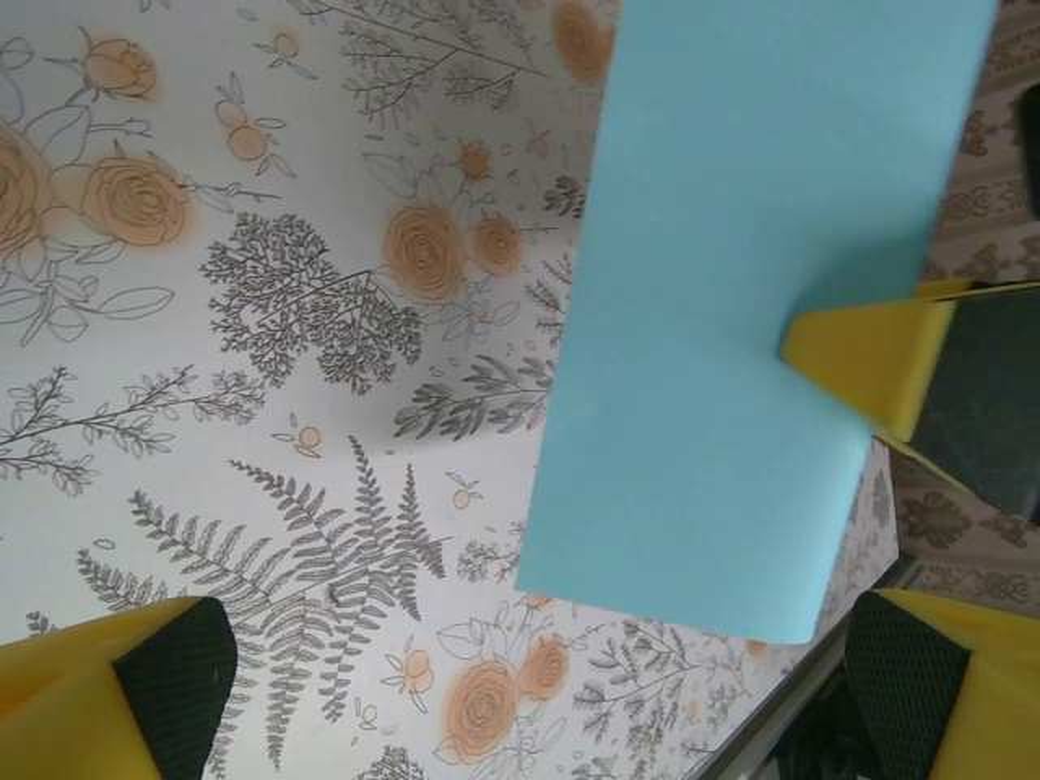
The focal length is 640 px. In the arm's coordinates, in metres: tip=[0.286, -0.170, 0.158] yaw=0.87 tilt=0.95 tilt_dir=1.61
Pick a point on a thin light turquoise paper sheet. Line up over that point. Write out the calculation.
Thin light turquoise paper sheet: pixel (777, 142)
Spot straight below the gripper: (202, 549)
Error right in the picture ≈ 0.090 m
Error up in the picture ≈ 0.109 m
Picture right, in the arm's axes = (cos(yaw), sin(yaw)) = (cos(0.87), sin(0.87)) = (0.645, 0.764)
Picture up, in the arm's axes = (-sin(yaw), cos(yaw)) = (-0.764, 0.645)
Move = error right × picture right + error up × picture up = 0.090 × (0.645, 0.764) + 0.109 × (-0.764, 0.645) = (-0.025, 0.139) m
Target = tip + move = (0.286, -0.170) + (-0.025, 0.139) = (0.261, -0.031) m
Distance to move = √((-0.025)² + 0.139²) = 0.141 m
Lined up to begin with (within 0.02 m)? 0.141 ≥ 0.02, so no
